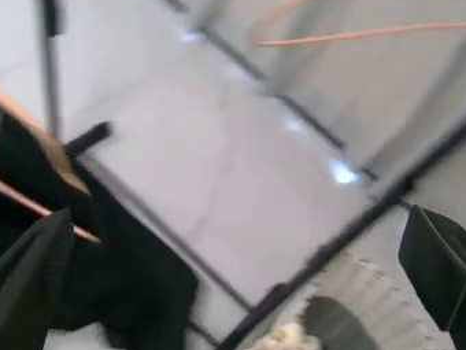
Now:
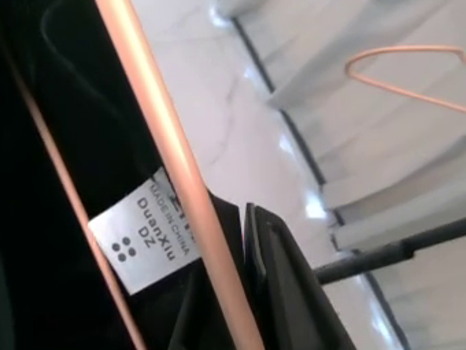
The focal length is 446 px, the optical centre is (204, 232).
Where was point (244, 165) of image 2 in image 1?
[258, 159]
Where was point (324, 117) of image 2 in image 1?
[319, 85]
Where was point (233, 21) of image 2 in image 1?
[202, 31]
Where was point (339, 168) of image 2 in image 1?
[352, 127]
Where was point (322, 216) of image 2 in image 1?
[353, 178]
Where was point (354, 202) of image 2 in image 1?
[378, 154]
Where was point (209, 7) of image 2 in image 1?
[174, 28]
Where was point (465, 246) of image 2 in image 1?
out of view
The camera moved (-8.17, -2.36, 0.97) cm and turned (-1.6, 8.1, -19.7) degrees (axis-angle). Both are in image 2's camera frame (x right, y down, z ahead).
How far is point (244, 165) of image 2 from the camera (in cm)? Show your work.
Same point in image 1: (258, 159)
Lens distortion: small
Without the rotation = (258, 159) rotated by (1.6, -8.1, 19.7) degrees = (219, 159)
Disparity in x = 219 − 244 = -25 px
Pixels from centre = 219 − 204 = 15 px
Depth = (focal length × move right − pixels from centre × move ahead) / disparity = (446 × (-8.17) − 15 × 0.97) / (-25) = (-3643.82 − 14.55) / (-25) = -3658.37 / (-25) = 146.3 cm
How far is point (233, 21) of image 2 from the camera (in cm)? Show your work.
Same point in image 1: (202, 31)
Lens distortion: small
Without the rotation = (202, 31) rotated by (1.6, -8.1, 19.7) degrees = (211, 17)
Disparity in x = 211 − 233 = -22 px
Pixels from centre = 211 − 204 = 7 px
Depth = (focal length × move right − pixels from centre × move ahead) / disparity = (446 × (-8.17) − 7 × 0.97) / (-22) = (-3643.82 − 6.79) / (-22) = -3650.61 / (-22) = 165.9 cm
